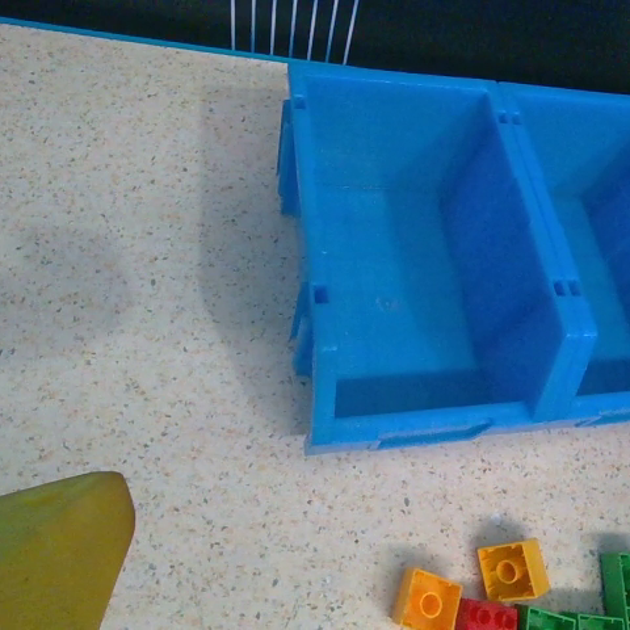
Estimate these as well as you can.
**Question:** Which of the orange lego at (513, 571) or the blue tray at (530, 259) would leave more free room in a box after being packed?
**Answer:** the orange lego

**Question:** For the shortest reach from an image edge to the orange lego at (513, 571), should the arm enter from the left or right edge?
**Answer:** right

**Question:** If told to leave out the wider object, which of the orange lego at (513, 571) or the blue tray at (530, 259) would you keep?
**Answer:** the orange lego

**Question:** If you faced the camera, which of your ears, left or right, would be nearer to the blue tray at (530, 259)?
**Answer:** left

